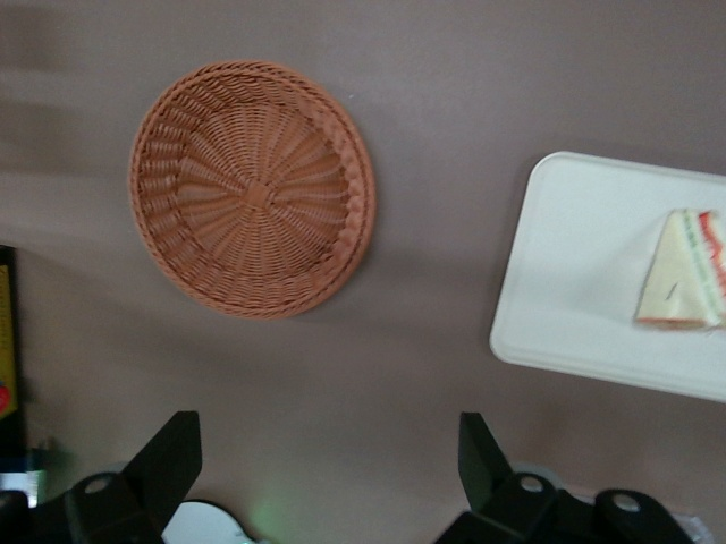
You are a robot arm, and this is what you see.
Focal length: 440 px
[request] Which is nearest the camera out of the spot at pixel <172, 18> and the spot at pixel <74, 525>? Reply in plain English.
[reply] The spot at pixel <74, 525> is in front.
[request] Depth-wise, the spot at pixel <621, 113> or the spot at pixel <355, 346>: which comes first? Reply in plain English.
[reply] The nearer one is the spot at pixel <621, 113>.
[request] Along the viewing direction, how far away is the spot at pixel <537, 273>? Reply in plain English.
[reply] It's roughly 545mm from the lens.
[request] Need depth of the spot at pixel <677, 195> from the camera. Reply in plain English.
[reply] Estimated at 505mm.
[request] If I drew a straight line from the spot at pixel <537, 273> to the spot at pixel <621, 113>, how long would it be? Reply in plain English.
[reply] 201mm or so.
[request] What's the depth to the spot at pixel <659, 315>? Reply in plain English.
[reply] Estimated at 538mm.
